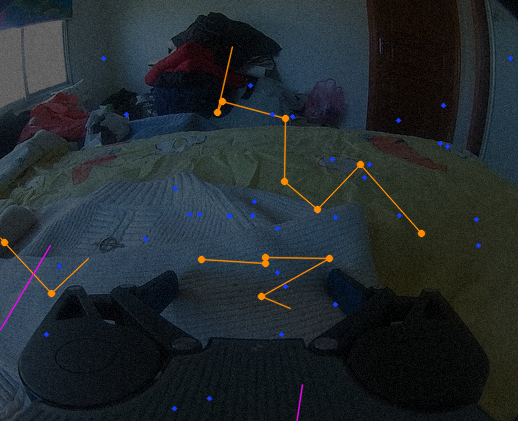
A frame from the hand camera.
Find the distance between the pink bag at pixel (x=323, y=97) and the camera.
about 62.2 inches
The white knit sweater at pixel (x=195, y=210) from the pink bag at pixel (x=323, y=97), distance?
about 67.1 inches
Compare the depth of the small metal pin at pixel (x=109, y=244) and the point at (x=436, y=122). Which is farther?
the point at (x=436, y=122)
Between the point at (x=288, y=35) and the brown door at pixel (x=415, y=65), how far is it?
about 43.9 inches
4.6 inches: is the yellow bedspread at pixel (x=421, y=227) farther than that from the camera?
yep
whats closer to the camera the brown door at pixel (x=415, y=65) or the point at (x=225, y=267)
the point at (x=225, y=267)
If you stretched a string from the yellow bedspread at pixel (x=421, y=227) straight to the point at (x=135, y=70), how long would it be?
about 109.6 inches
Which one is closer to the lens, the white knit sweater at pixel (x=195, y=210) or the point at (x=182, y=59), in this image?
the white knit sweater at pixel (x=195, y=210)
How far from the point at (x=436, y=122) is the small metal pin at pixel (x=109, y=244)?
about 96.4 inches
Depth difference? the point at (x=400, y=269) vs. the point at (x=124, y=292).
about 2.8 inches
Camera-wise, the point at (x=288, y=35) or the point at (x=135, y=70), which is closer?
the point at (x=288, y=35)
